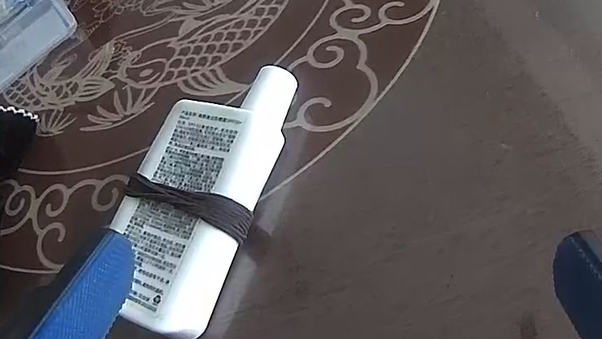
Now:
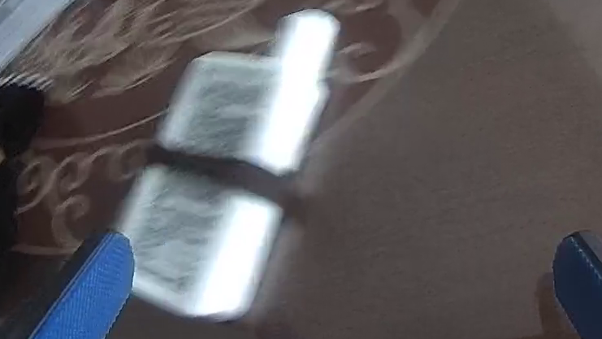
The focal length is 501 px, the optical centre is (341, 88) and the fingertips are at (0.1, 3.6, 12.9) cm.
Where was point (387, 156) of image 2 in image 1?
[345, 199]
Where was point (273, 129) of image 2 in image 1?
[240, 171]
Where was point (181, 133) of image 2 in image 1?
[157, 170]
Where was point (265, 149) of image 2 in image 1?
[232, 189]
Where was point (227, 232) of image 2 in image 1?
[194, 260]
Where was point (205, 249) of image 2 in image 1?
[174, 274]
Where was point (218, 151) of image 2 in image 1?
[190, 188]
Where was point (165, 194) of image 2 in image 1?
[138, 224]
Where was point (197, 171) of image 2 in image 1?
[169, 205]
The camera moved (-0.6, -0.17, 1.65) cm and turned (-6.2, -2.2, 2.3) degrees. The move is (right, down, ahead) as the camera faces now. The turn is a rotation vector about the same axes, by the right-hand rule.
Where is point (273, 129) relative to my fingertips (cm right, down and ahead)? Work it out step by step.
Match in image 1: (240, 171)
Lens distortion: too large to triangulate
Depth ≈ 15.2 cm
Right of the camera = (x - centre x) · depth / focal length = (273 - 341) · 15.2 / 501 = -2.1 cm
Down from the camera = (y - centre y) · depth / focal length = (129 - 88) · 15.2 / 501 = 1.2 cm
From the fingertips = (right, down, depth) - fingertips = (-2.1, 1.2, 15.2) - (0.1, 3.6, 12.9) = (-2.2, -2.4, 2.3) cm
Between the fingers? no
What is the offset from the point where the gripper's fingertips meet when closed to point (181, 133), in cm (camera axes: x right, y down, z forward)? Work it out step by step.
Match in image 1: (157, 170)
Lens distortion: too large to triangulate
Depth ≈ 15.9 cm
Right of the camera ≈ -5.3 cm
Down from the camera ≈ 1.5 cm
From the fingertips = (right, down, depth) - fingertips = (-5.3, 1.5, 15.9) - (0.1, 3.6, 12.9) = (-5.4, -2.1, 3.0) cm
Between the fingers? no
